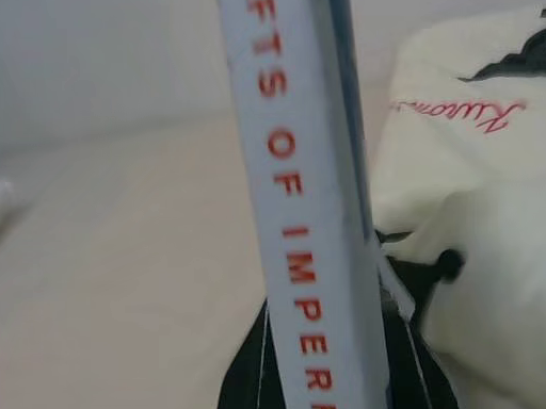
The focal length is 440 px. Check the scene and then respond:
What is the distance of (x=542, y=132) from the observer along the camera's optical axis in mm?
373

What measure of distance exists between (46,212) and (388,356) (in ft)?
2.827

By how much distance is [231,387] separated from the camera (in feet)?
0.233

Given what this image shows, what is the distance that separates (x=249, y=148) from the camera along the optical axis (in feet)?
0.200

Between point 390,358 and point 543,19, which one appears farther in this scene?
point 543,19

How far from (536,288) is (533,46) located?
43.3 cm

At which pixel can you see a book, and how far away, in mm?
(301, 228), 59 mm

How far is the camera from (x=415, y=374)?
0.228ft

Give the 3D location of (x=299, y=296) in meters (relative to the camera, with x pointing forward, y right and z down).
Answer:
(0.060, 0.004, 0.013)

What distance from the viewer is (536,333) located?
0.620 ft

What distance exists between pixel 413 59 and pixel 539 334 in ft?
1.599

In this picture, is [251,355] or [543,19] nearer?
[251,355]

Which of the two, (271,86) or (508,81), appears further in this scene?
(508,81)

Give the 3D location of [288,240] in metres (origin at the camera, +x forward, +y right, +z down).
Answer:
(0.060, 0.002, 0.005)

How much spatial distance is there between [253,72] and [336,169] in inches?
0.66

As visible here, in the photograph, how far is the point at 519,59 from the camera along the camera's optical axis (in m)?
0.503

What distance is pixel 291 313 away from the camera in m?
0.061

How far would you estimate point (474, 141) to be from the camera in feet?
1.311
